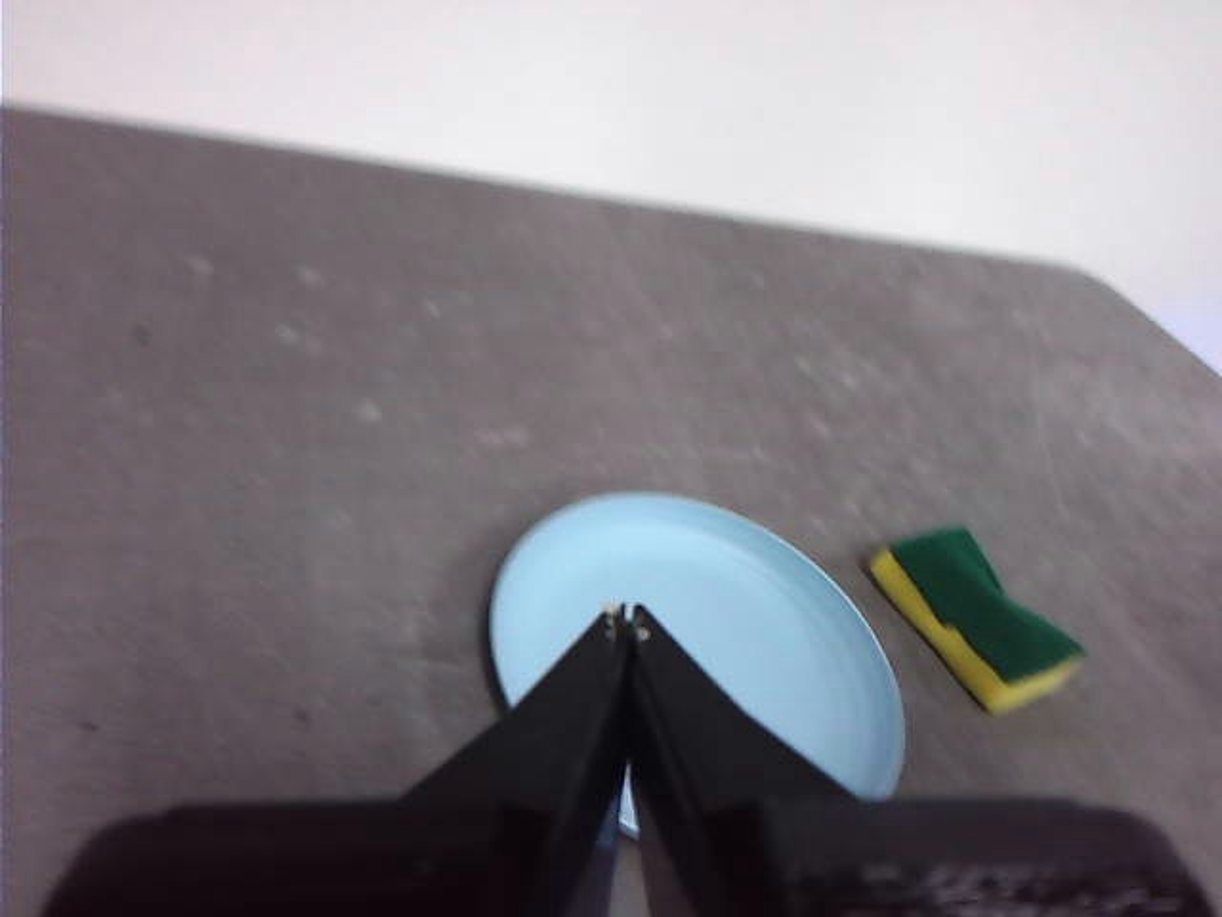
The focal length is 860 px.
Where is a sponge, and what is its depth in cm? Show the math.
Location: (974, 616)
Endpoints: (935, 650), (1000, 585)
Size in the image = √((1000 - 935)² + (650 - 585)²) = 92 px
Actual size ≈ 5.0 cm
Depth = focal length · actual size / size in the image = 860 · 5.0 / 92 = 46.7 cm
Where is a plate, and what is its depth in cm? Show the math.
Location: (764, 633)
Endpoints: (497, 577), (897, 678)
Size in the image = √((897 - 497)² + (678 - 577)²) = 413 px
Actual size ≈ 20.2 cm
Depth = focal length · actual size / size in the image = 860 · 20.2 / 413 = 42.1 cm
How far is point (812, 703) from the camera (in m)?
0.419
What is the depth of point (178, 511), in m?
0.400
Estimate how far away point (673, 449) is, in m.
0.552
